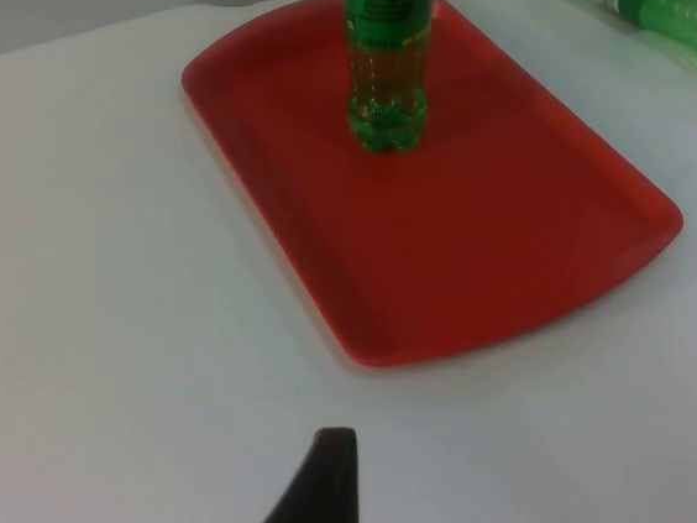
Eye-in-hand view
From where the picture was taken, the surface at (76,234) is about 21.3 inches away.
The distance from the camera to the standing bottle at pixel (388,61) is 20.5 inches.
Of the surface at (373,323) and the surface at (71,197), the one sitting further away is the surface at (71,197).
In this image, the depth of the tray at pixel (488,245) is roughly 20.4 inches.
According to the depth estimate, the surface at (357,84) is 21.9 inches from the camera.
